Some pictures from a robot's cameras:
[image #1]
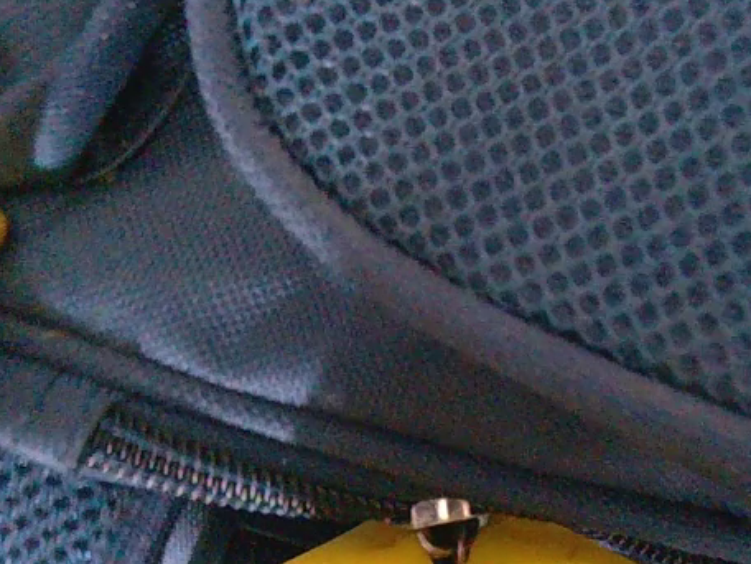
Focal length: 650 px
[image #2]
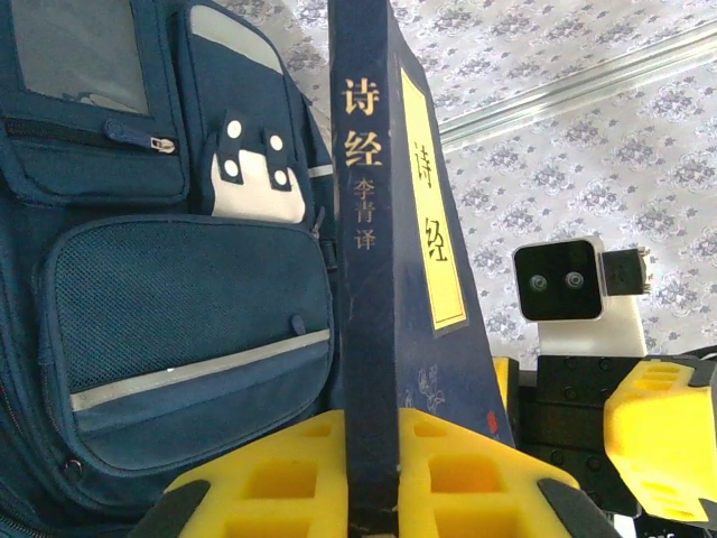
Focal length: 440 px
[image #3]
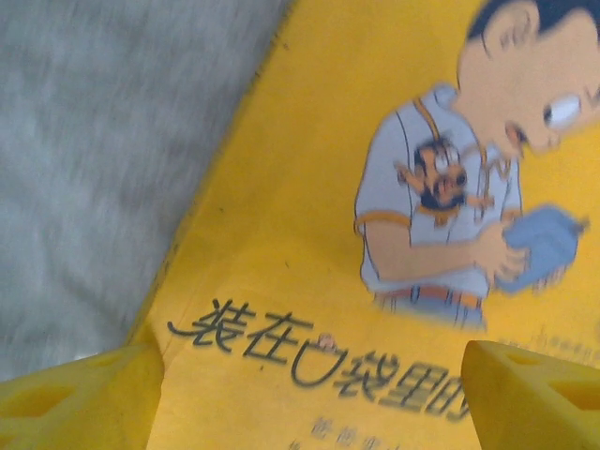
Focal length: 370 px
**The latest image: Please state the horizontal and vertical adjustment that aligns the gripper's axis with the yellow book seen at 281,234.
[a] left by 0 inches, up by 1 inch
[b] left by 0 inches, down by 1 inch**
[a]

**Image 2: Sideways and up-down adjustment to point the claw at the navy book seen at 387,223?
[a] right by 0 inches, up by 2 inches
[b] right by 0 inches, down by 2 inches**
[a]

